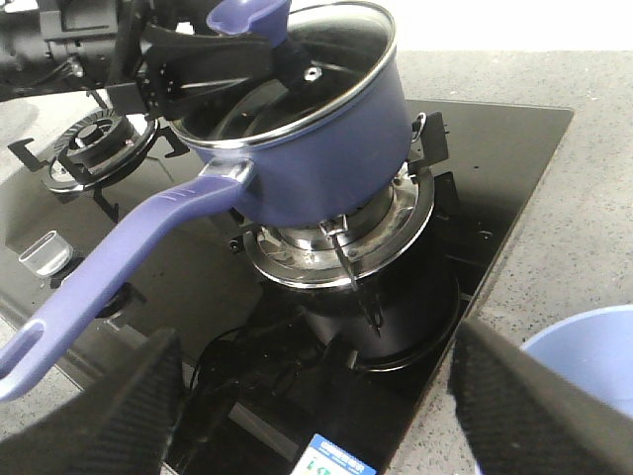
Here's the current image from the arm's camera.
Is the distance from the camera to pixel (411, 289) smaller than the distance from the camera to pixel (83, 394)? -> No.
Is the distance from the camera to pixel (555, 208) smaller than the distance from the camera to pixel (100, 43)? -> No.
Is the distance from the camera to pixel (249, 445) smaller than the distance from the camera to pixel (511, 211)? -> Yes.
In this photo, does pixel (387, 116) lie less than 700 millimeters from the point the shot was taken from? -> Yes.
